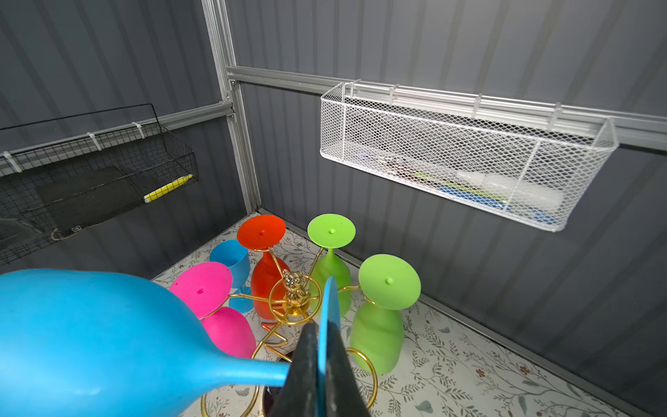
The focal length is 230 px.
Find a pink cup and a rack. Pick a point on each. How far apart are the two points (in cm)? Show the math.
Pink cup: at (202, 285), depth ≈ 29.2 cm
Rack: at (519, 171), depth ≈ 30.2 cm
Difference in the image plane ≈ 42.7 cm
Depth difference = 30.2 − 29.2 = 1.0 cm
Distance = √(difference in the image plane² + depth difference²) = √(42.7² + 1.0²) = 42.7 cm
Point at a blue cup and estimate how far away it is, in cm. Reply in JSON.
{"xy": [230, 254], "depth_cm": 57.4}
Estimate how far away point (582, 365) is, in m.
0.477
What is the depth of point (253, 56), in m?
0.647
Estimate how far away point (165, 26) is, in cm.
57.0
